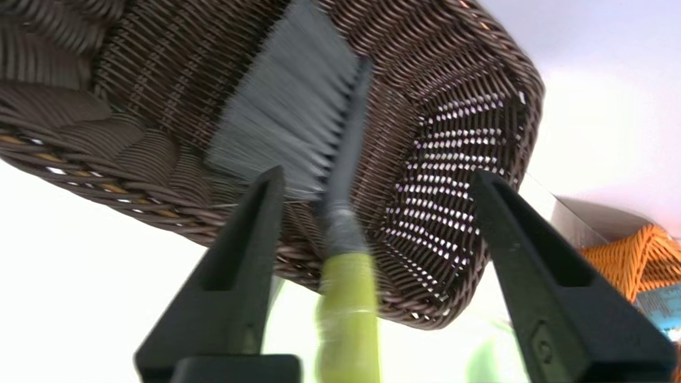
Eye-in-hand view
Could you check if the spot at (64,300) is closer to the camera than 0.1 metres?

no

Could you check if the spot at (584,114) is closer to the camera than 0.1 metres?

no

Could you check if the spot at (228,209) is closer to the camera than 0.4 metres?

yes

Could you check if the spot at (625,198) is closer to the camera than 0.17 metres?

no

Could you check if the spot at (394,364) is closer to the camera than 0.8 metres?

yes

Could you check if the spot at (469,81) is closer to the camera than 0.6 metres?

yes

